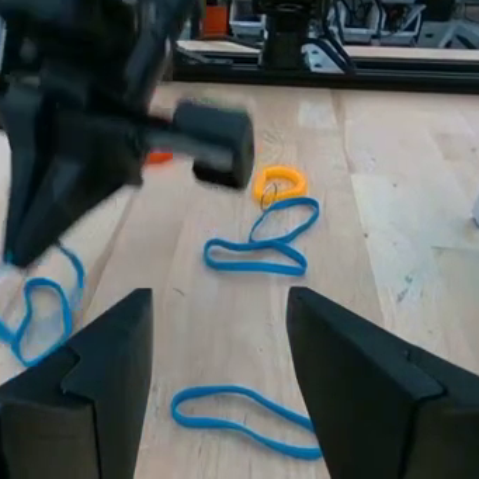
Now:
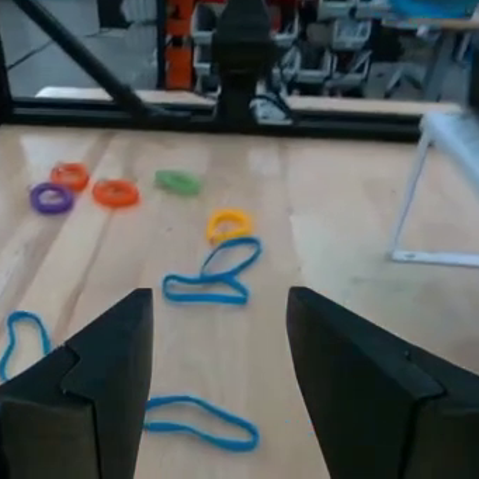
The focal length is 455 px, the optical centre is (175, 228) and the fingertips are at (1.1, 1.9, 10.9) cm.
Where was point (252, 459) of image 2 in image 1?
[317, 467]
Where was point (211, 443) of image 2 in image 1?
[265, 445]
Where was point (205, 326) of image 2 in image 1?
[257, 300]
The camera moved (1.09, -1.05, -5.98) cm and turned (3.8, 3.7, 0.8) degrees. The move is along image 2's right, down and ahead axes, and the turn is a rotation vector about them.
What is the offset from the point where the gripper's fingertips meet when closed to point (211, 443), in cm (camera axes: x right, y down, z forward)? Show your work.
Same point in image 1: (265, 445)
Lens distortion: small
Corrected for the turn = (265, 445) rotated by (-3.8, -3.7, -0.8) degrees = (241, 480)
Disparity in y = 480 − 443 = 37 px
Pixels from centre = 480 − 228 = 252 px
Depth = (focal length × move down − pixels from centre × move ahead) / disparity = (455 × (-1.05) − 252 × (-5.98)) / 37 = (-477.75 − (-1506.96)) / 37 = 1029.21 / 37 = 27.8 cm
Right of the camera = (x − centre x) × depth / focal length = (211 − 175) × 27.8 / 455 = 2.2 cm
Down from the camera = (y − centre y) × depth / focal length = (443 − 228) × 27.8 / 455 = 13.1 cm
From the fingertips = (right, down, depth) − fingertips = (2.2, 13.1, 27.8) − (1.1, 1.9, 10.9) = (1.1, 11.2, 16.9) cm
Would the fingertips close on that exact spot? no
